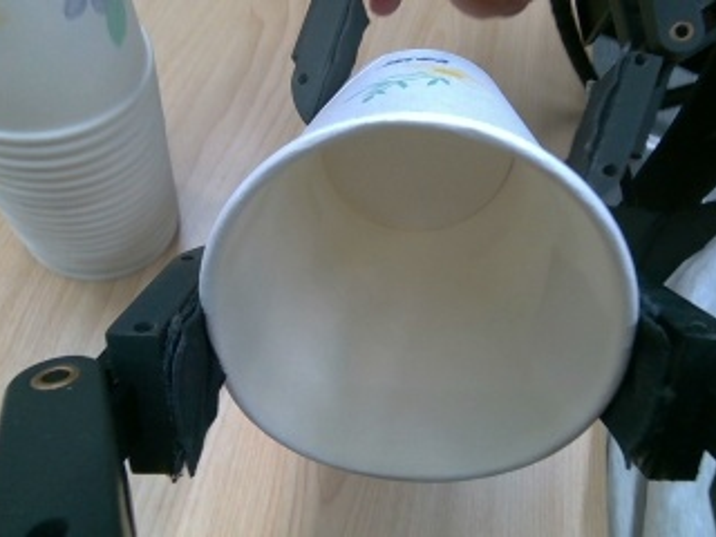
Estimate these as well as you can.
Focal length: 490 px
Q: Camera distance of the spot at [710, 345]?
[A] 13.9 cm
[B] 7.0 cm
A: [B]
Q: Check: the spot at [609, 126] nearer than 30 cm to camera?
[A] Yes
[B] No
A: [A]
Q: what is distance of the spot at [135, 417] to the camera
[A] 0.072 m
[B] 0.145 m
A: [A]
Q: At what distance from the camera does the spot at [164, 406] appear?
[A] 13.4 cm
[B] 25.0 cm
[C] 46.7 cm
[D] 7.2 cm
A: [D]
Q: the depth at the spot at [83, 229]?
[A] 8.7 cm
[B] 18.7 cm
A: [B]
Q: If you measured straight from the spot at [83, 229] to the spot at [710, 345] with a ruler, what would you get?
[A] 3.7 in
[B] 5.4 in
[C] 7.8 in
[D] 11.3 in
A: [C]
